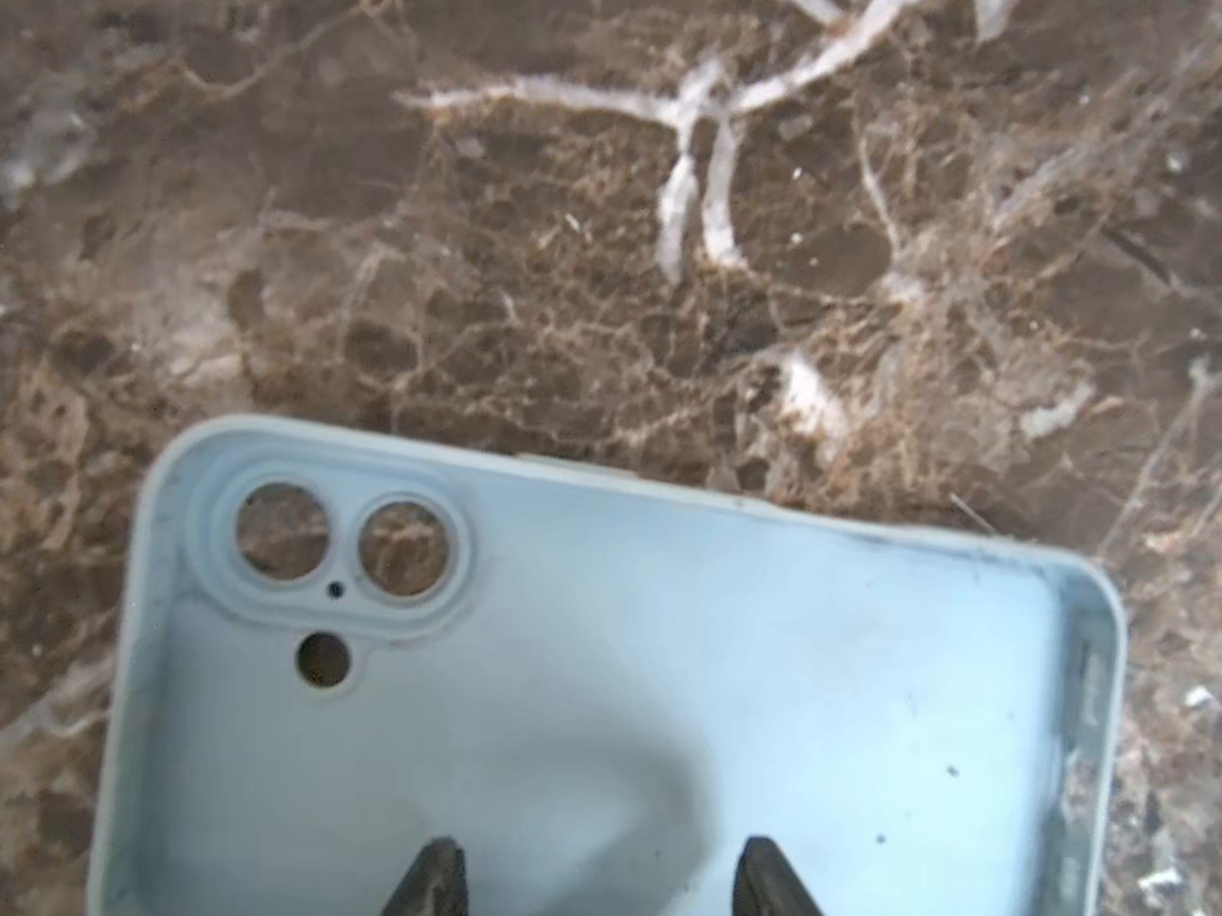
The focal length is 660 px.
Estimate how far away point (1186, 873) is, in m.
0.120
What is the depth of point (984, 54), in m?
0.116
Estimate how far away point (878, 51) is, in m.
0.113
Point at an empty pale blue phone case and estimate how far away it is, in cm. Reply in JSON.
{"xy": [683, 669], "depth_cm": 10.6}
